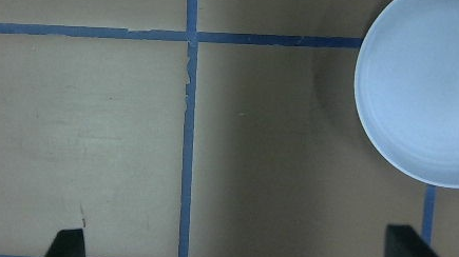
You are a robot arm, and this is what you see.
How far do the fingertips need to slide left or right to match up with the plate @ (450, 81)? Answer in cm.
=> Right: 23.3 centimeters
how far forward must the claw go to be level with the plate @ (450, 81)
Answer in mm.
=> 310 millimeters
